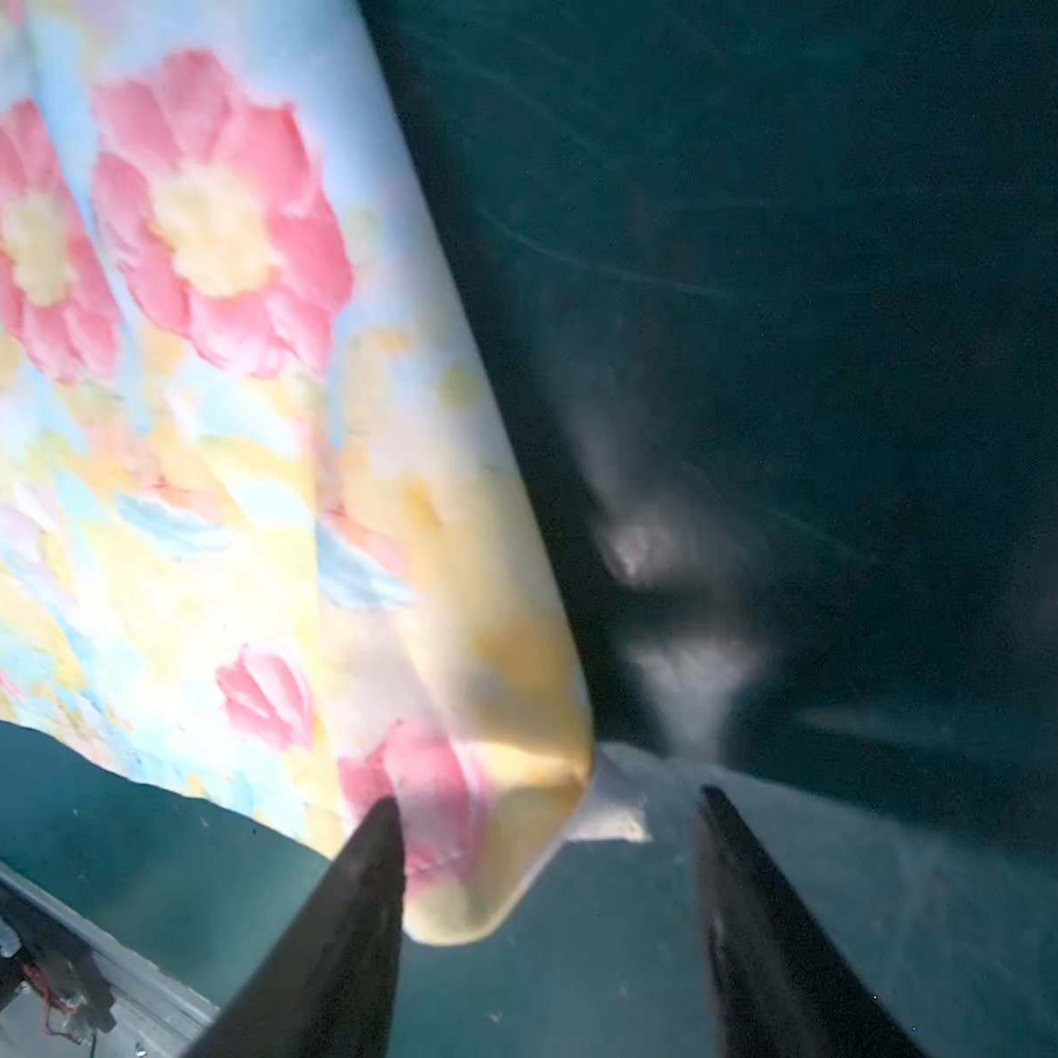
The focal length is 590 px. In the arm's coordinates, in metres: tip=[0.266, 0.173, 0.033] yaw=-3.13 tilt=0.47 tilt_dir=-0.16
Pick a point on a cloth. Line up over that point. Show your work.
Cloth: pixel (93, 416)
Where the gripper would land: (539, 809)
Gap right in the image ≈ -0.105 m
Gap up in the image ≈ 0.048 m
Image right, in the arm's axes = (cos(yaw), sin(yaw)) = (cos(-3.13), sin(-3.13)) = (-1.000, -0.012)
Image up, in the arm's axes = (-sin(yaw), cos(yaw)) = (0.012, -1.000)
Move = gap right × image right + gap up × image up = -0.105 × (-1.000, -0.012) + 0.048 × (0.012, -1.000) = (0.106, -0.047) m
New position = tip + move = (0.266, 0.173) + (0.106, -0.047) = (0.372, 0.126) m
Distance to move = √(0.106² + (-0.047)²) = 0.116 m
Already lined up (within 0.02 m)? 0.116 ≥ 0.02, so no
